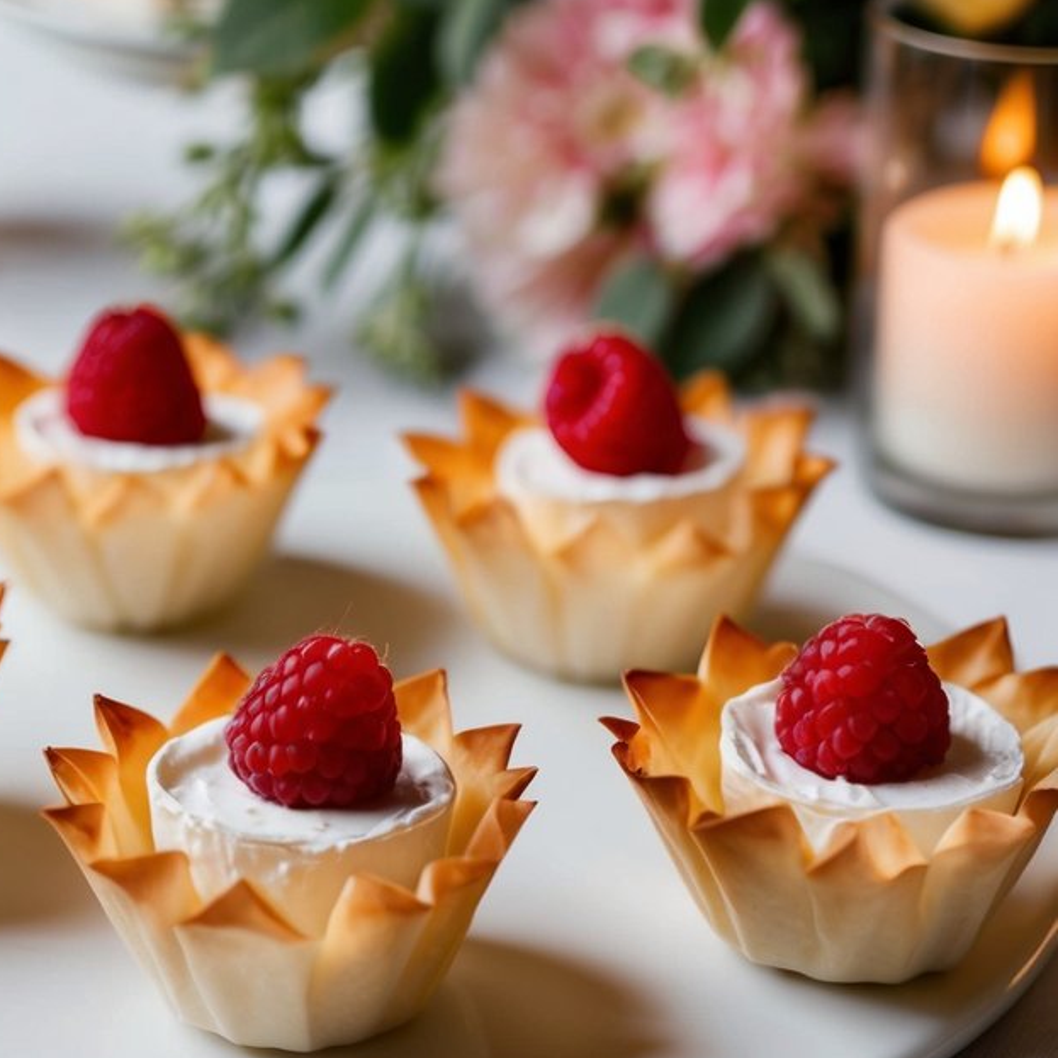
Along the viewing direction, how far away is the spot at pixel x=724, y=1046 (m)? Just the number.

0.490

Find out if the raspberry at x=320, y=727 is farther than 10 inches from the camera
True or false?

True

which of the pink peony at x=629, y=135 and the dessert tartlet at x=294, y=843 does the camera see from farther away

pink peony

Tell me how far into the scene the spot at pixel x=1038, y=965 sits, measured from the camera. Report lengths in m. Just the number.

0.506

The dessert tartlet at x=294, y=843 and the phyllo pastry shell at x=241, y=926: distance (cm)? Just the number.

1.5

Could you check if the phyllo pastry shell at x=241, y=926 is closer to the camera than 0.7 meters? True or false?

True

